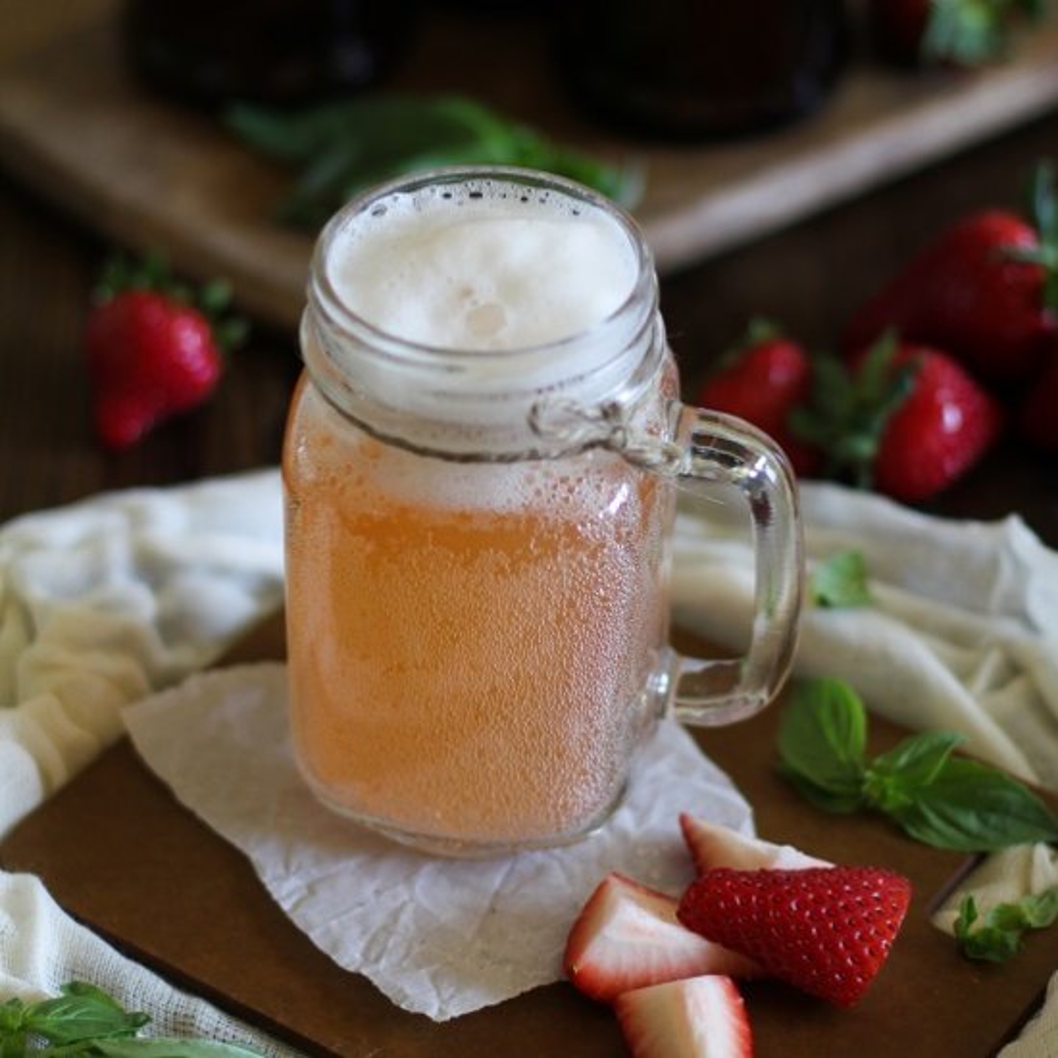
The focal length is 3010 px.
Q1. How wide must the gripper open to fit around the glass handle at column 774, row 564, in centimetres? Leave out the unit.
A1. 3.2

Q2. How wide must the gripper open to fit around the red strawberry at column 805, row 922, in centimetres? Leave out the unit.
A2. 2.3

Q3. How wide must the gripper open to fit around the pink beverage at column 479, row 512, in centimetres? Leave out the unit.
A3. 7.3

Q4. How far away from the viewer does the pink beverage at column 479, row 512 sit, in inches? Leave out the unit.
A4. 22.1

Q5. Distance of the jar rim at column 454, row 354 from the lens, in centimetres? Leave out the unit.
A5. 54.5

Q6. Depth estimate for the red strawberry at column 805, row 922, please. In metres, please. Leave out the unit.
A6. 0.576

